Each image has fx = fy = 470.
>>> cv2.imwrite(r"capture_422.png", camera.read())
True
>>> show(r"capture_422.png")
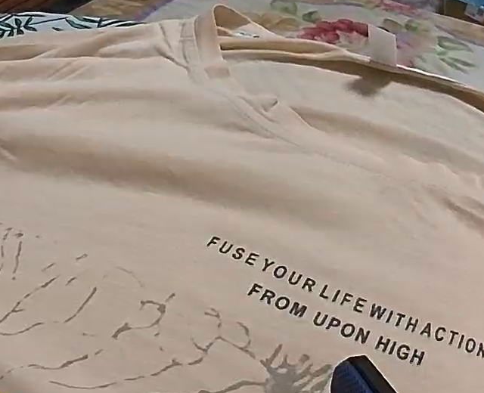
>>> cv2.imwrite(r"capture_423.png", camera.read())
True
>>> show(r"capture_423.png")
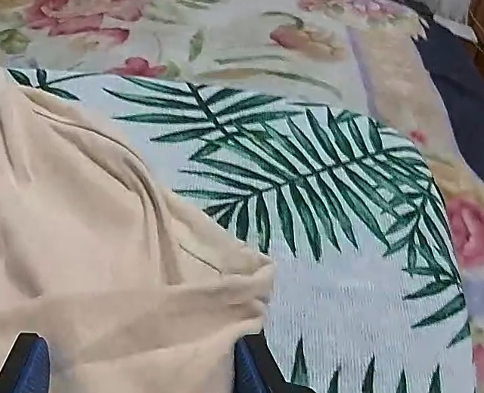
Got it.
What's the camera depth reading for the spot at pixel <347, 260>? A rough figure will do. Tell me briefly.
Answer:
About 173 mm from the camera.
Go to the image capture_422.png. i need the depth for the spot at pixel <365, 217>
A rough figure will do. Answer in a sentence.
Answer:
The camera is 203 mm from the spot at pixel <365, 217>.
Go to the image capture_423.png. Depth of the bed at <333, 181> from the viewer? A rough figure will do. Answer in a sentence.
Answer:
It's roughly 197 mm from the lens.
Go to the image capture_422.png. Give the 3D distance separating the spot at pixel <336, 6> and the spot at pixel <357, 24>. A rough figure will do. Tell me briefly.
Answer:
107 mm
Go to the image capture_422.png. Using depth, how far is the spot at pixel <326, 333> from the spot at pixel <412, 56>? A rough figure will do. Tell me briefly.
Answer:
Roughly 932 mm in a straight line.
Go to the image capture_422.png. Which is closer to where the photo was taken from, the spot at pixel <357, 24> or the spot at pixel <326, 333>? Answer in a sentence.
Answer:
The spot at pixel <326, 333> is in front.
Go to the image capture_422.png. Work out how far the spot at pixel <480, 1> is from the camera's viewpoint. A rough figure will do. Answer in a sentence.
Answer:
The spot at pixel <480, 1> sits about 1436 mm away.
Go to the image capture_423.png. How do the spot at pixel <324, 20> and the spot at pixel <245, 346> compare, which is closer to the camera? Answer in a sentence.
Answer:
The spot at pixel <245, 346> is closer.
